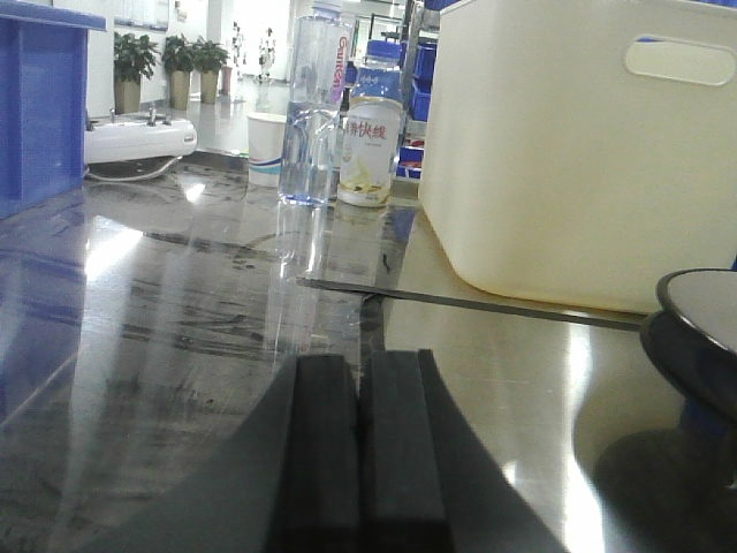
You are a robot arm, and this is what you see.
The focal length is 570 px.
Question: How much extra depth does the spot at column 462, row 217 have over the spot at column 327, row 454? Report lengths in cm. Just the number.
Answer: 39.7

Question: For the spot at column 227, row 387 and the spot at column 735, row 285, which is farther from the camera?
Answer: spot at column 735, row 285

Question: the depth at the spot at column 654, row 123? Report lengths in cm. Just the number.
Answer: 40.5

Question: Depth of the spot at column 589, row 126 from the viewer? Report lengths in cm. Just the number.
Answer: 40.8

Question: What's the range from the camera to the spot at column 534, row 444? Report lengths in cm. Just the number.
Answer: 28.2

